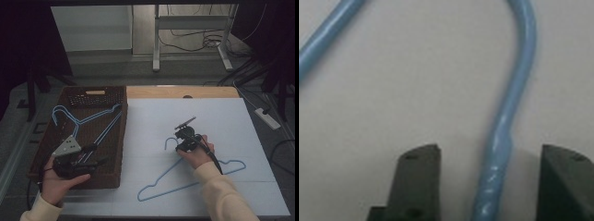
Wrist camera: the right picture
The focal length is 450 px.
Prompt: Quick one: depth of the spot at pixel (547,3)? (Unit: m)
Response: 0.118 meters

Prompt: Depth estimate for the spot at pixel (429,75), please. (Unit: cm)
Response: 11.5 centimeters

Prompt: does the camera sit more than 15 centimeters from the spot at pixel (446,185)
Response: no

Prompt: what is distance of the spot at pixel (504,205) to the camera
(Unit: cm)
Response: 10.9 centimeters

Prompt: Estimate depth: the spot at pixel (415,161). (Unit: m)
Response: 0.089 meters

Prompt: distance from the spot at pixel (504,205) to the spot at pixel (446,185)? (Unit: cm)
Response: 1.5 centimeters

